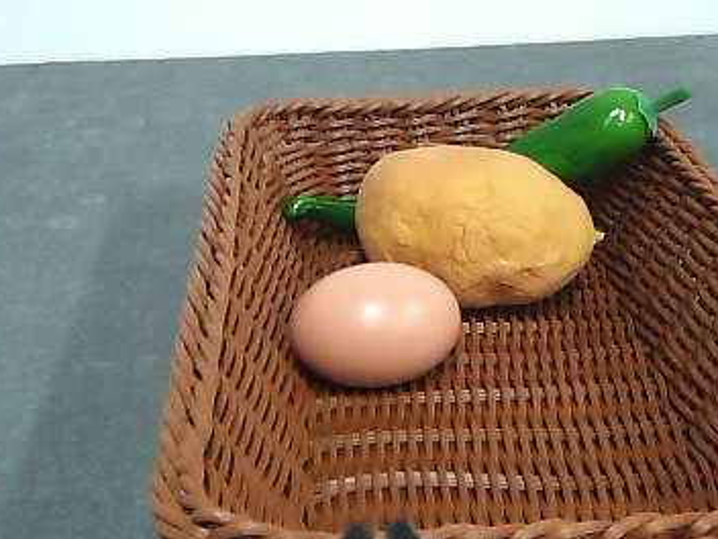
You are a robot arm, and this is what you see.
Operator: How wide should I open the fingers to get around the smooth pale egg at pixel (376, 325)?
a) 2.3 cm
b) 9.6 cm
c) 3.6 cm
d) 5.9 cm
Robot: d)
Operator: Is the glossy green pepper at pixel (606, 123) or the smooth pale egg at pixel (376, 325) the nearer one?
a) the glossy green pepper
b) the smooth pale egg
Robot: b)
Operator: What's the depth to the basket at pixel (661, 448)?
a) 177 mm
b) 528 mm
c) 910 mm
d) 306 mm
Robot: d)
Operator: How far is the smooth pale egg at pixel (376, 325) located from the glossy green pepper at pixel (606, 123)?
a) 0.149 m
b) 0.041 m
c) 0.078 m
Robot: a)
